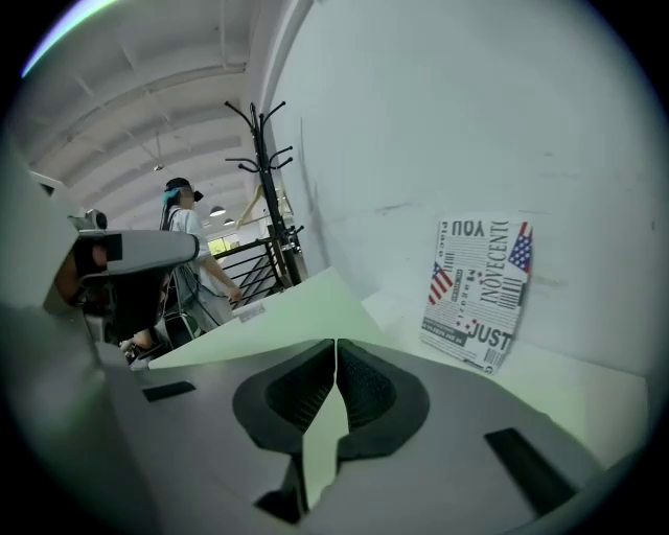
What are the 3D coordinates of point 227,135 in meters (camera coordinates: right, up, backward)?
(-2.593, 3.095, -2.765)

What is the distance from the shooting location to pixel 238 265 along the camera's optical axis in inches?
94.90

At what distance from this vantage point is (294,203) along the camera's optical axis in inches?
42.83

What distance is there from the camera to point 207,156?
3.04 m

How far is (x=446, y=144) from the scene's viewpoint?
232 millimetres

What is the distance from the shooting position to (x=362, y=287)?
2.232 feet

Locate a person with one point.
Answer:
[190, 223]

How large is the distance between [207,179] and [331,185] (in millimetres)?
5013

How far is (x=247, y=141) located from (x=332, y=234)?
433.4cm

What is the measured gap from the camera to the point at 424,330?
29.9 cm

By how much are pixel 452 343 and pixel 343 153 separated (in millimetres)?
633

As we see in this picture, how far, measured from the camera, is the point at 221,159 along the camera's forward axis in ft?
10.74

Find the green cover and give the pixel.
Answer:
(278, 318)

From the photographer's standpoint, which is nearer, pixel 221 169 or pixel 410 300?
pixel 410 300

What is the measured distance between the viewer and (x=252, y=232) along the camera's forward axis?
14.814 feet

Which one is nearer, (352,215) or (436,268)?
(436,268)

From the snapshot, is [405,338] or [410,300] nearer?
[405,338]

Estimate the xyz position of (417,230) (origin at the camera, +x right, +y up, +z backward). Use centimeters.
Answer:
(21.1, 8.2, -37.0)

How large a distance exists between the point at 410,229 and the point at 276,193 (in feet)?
1.98
